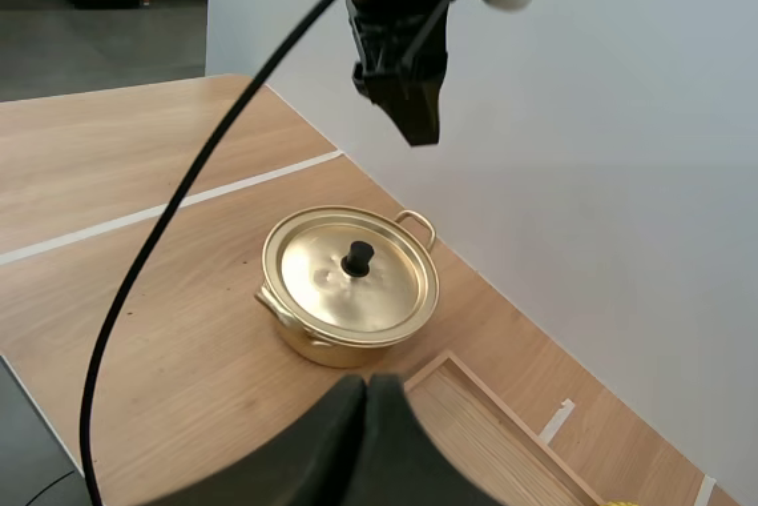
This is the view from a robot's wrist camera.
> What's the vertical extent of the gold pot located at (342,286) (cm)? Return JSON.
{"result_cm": 10}
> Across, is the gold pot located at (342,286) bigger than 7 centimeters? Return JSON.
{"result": true}
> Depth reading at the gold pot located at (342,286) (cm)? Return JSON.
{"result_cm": 47}
